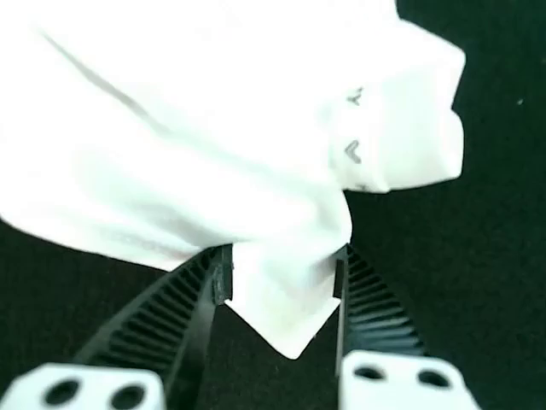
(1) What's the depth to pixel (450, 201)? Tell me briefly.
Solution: About 0.133 m.
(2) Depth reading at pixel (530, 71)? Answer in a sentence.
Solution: The depth is 0.119 m.
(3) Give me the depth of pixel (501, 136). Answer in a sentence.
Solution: It's about 0.125 m away.
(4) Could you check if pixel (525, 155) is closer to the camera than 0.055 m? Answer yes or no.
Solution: no
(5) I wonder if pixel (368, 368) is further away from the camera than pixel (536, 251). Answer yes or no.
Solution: no
